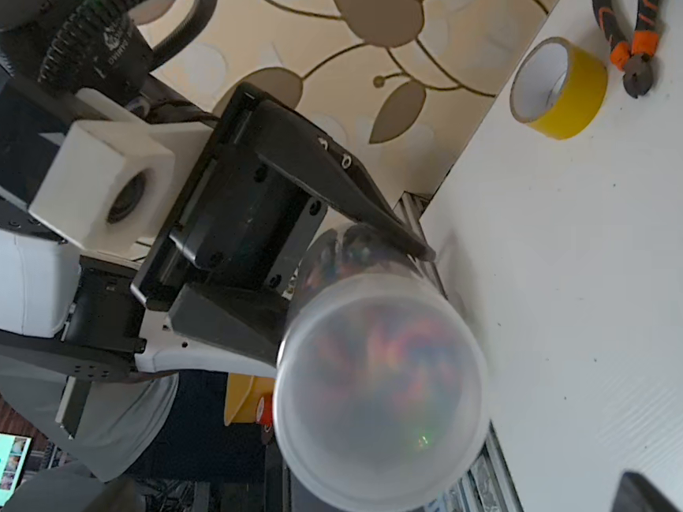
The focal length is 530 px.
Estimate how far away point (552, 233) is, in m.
0.535
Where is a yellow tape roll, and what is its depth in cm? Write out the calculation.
Pixel: (567, 105)
Opposite edges: (519, 68), (598, 109)
Size in the image = sqrt((598 - 519)^2 + (109 - 68)^2) = 89 px
Real size ≈ 9.6 cm
Distance from the camera = focal length * real size / size in the image = 530 * 9.6 / 89 = 57.2 cm
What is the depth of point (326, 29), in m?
0.695
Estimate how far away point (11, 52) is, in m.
0.230
